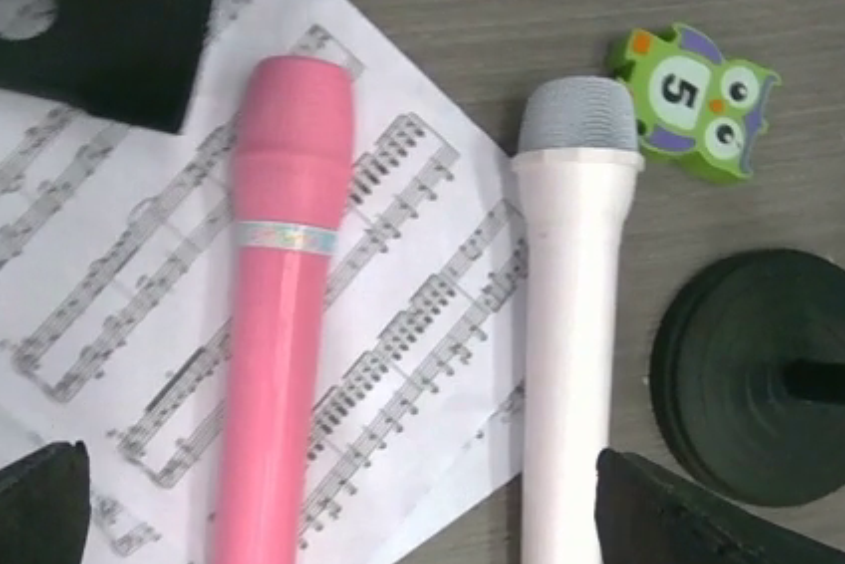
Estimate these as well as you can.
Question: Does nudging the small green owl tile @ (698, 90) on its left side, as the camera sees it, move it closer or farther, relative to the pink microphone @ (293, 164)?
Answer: Farther

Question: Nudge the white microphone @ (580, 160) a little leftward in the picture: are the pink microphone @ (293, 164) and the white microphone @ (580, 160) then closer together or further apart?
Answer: Closer together

